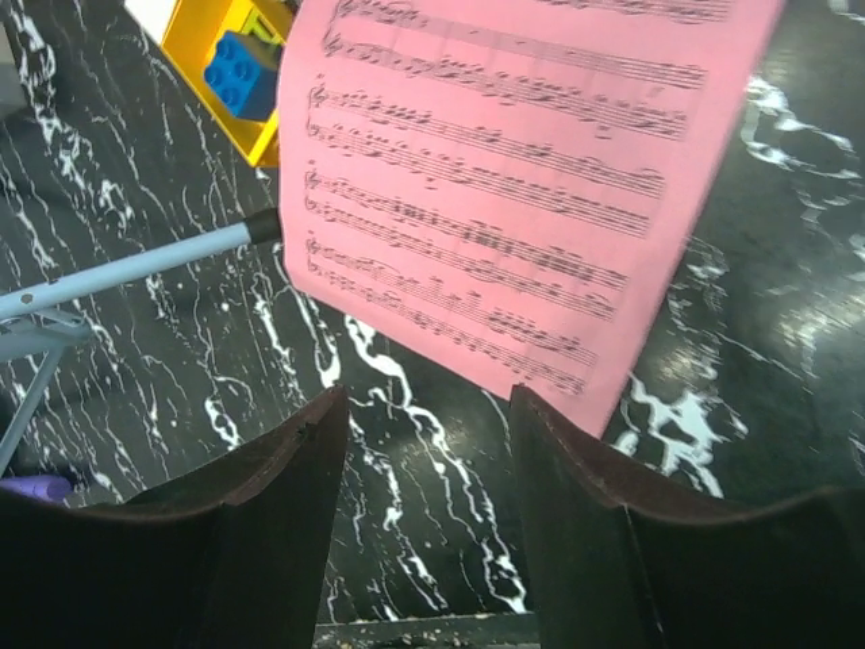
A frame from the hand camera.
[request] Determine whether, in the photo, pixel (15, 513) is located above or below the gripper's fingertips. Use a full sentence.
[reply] In the photo, pixel (15, 513) is below the gripper's fingertips.
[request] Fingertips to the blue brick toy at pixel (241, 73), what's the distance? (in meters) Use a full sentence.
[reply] From the end effector fingertips to the blue brick toy at pixel (241, 73) it is 0.221 meters.
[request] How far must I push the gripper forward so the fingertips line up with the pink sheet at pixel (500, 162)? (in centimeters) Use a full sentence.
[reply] To be level with the pink sheet at pixel (500, 162), the gripper must still advance 14.1 centimeters.
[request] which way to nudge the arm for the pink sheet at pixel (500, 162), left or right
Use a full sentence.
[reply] To grasp the pink sheet at pixel (500, 162), the jaws have to slide right.
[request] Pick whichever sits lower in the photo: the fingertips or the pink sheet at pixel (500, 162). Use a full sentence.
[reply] In the photo, the fingertips appear lower than the pink sheet at pixel (500, 162).
